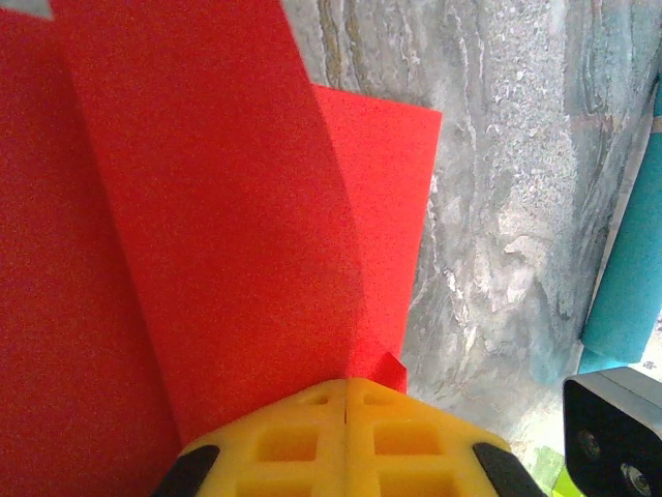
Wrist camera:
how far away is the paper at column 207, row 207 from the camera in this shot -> ~6.1 cm
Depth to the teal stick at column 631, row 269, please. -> ~23.0 cm
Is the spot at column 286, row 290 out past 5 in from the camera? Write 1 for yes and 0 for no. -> 0
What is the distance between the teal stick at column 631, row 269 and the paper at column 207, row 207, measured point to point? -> ~25.4 cm
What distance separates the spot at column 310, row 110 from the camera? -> ~6.8 cm
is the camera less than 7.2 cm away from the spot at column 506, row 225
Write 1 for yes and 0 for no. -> 0
